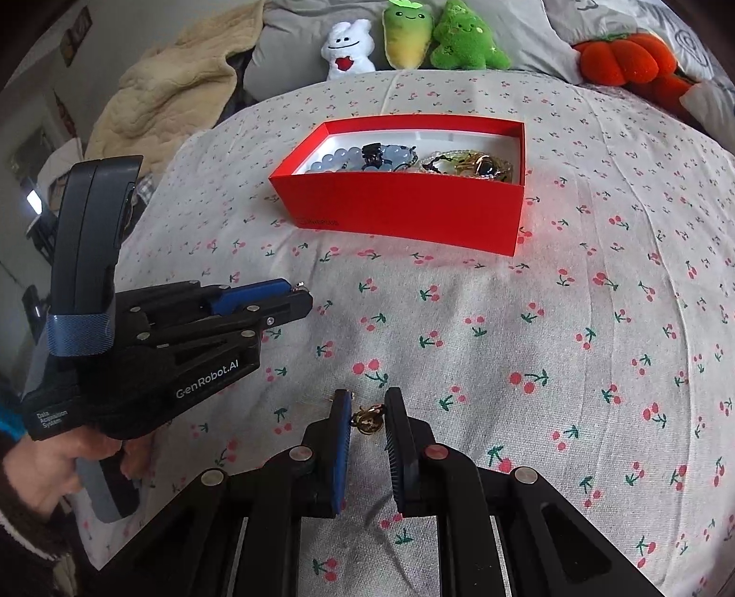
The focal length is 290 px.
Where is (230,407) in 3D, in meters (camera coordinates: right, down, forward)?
(-0.080, 0.062, 0.148)

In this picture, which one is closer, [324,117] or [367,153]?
[367,153]

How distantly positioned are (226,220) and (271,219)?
0.201ft

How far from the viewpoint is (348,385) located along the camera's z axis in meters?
0.143

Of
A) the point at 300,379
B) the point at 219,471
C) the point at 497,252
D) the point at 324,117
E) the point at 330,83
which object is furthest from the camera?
the point at 330,83

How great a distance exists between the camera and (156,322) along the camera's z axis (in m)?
0.140

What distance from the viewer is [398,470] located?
7.0 centimetres

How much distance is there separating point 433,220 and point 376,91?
0.327 m

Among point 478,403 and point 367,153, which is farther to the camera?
point 367,153

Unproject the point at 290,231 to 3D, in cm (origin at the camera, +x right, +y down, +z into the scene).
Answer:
(-6.4, -5.7, 23.6)

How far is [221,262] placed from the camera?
231mm

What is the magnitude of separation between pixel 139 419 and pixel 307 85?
0.843 meters

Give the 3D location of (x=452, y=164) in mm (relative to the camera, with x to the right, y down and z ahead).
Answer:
(58, -94, 181)

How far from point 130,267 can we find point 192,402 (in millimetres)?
360

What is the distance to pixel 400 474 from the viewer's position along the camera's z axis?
0.068 metres

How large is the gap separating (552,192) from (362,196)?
15.6cm

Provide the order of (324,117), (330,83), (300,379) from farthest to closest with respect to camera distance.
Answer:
(330,83) > (324,117) > (300,379)

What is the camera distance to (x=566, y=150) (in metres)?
0.231

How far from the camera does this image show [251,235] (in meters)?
0.242

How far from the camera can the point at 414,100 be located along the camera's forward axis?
33.0 centimetres

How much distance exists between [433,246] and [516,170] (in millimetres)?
78

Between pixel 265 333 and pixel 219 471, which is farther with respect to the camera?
pixel 265 333

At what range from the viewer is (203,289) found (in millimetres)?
168
